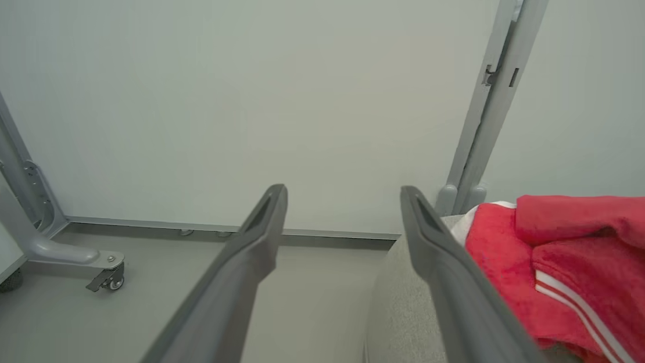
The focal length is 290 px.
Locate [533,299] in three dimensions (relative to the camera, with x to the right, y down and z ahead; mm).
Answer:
(146, 82, 191)

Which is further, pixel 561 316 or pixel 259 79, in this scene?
pixel 259 79

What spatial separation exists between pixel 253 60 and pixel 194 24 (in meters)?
0.11

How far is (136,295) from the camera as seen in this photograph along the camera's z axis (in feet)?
2.10

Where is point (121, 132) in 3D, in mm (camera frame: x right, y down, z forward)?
(-419, -102, 598)

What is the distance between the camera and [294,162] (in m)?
0.62

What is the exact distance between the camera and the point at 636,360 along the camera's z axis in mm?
152

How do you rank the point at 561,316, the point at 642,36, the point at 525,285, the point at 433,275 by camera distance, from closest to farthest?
the point at 433,275 < the point at 561,316 < the point at 525,285 < the point at 642,36

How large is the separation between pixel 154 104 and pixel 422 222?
2.028ft

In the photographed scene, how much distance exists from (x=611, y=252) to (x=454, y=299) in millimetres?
180

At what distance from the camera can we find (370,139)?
581 mm

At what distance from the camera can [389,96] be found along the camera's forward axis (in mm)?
533

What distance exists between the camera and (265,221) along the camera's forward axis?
0.09m

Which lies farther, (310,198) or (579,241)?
(310,198)

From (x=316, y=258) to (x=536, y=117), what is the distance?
1.909 feet

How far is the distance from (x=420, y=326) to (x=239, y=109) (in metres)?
0.47

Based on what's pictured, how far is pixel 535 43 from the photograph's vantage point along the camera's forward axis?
0.47 metres

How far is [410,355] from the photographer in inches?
10.64

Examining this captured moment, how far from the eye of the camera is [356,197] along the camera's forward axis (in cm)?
65.6

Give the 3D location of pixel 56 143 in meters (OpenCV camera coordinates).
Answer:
(-0.580, -0.083, 0.619)

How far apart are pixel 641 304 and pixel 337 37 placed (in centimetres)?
48.9

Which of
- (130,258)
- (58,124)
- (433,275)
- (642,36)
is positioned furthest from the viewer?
(130,258)

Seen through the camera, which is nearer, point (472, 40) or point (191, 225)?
point (472, 40)
